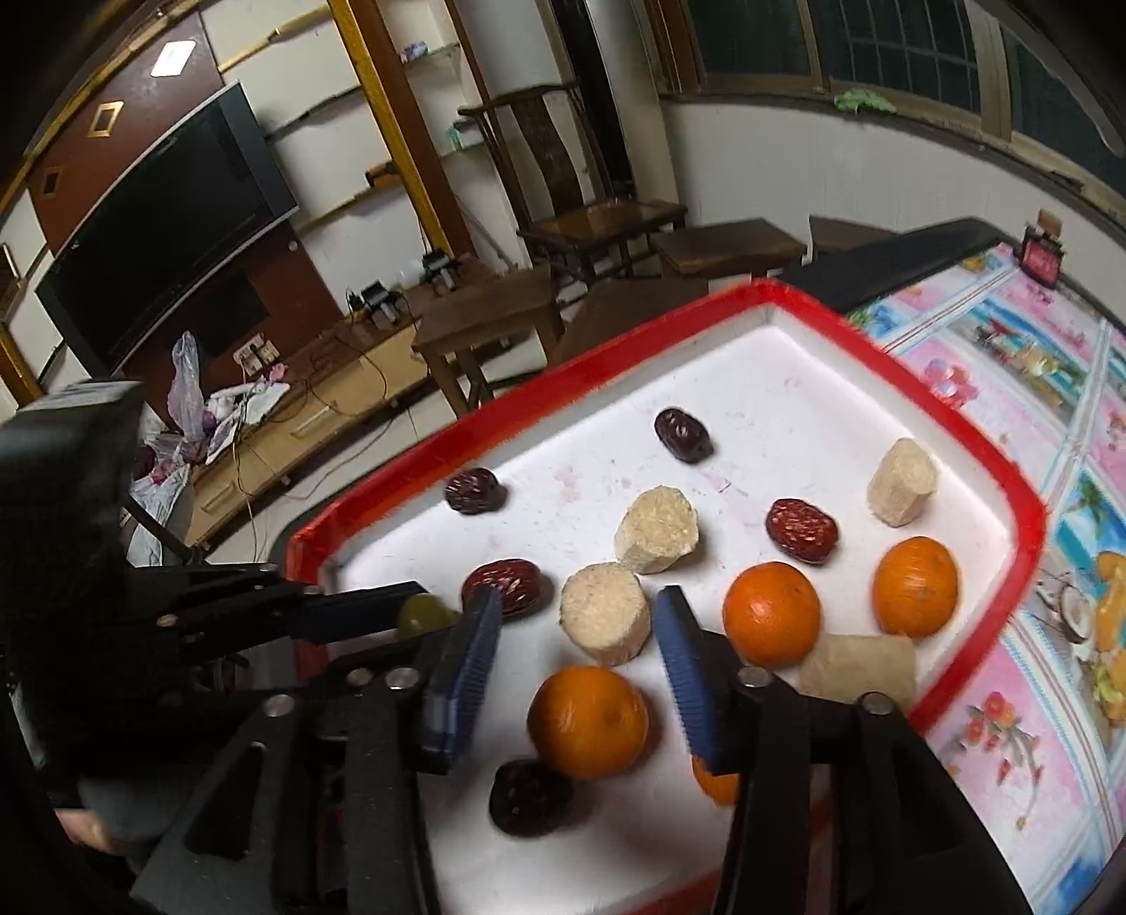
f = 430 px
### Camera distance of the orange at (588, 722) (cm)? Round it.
Somewhere near 11 cm.

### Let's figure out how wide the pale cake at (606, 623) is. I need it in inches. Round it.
I'd estimate 1 in.

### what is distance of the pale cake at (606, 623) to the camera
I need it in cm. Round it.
13 cm, roughly.

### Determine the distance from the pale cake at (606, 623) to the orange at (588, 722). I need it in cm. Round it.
About 3 cm.

